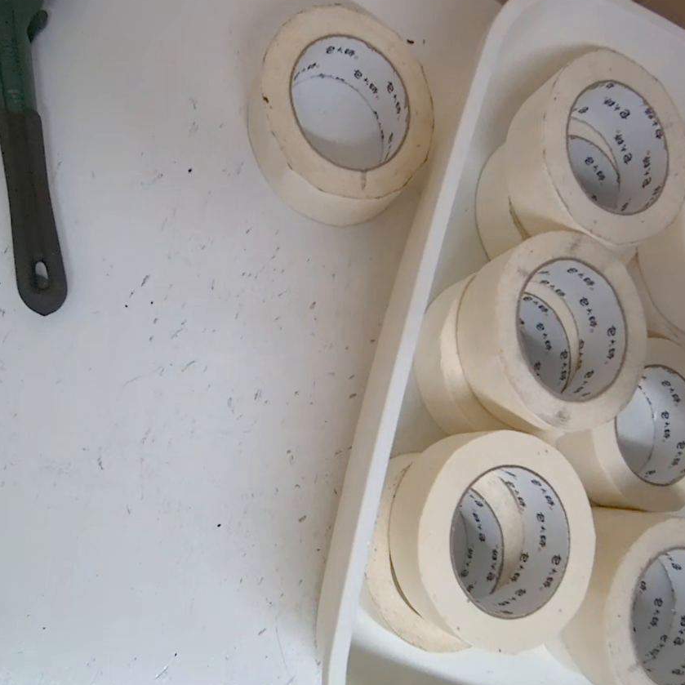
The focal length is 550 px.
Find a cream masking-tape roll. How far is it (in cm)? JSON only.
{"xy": [343, 104], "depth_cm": 37.7}
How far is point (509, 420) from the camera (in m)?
0.340
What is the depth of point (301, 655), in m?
0.346
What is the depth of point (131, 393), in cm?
32.8
